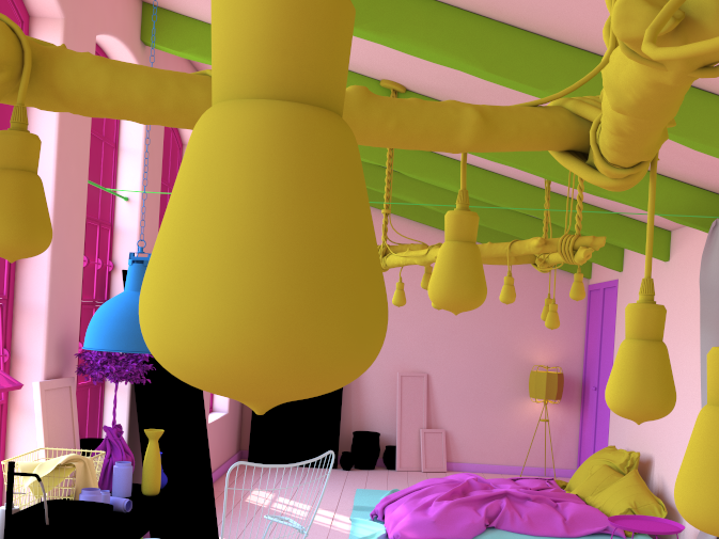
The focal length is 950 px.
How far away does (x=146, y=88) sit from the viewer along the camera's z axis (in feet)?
4.52

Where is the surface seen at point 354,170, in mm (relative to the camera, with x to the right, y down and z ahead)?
(-2, -39, 381)

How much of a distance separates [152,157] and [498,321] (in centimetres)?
625

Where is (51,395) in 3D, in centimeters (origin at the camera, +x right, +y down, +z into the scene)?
(-174, 72, 542)

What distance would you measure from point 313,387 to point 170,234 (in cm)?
8

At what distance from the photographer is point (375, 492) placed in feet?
34.4

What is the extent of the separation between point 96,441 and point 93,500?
2.13 metres

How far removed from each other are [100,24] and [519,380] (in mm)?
7906

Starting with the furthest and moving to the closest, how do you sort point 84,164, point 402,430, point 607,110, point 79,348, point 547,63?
point 402,430
point 79,348
point 84,164
point 547,63
point 607,110

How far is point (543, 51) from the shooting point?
4878mm

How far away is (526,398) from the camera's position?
12407mm

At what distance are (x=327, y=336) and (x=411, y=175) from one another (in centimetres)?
865

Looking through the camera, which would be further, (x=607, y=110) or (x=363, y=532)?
(x=363, y=532)

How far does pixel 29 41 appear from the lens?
4.50 feet

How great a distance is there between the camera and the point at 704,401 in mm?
6557

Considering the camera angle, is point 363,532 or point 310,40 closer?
point 310,40

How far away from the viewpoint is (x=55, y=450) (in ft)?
17.7

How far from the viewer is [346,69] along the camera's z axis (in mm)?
396

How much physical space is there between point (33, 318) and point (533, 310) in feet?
26.8

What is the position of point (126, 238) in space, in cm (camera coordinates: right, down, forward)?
(-175, -23, 725)

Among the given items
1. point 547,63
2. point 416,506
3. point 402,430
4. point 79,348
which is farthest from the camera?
point 402,430

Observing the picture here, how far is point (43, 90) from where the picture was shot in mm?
1367

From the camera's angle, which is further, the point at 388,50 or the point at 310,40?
the point at 388,50
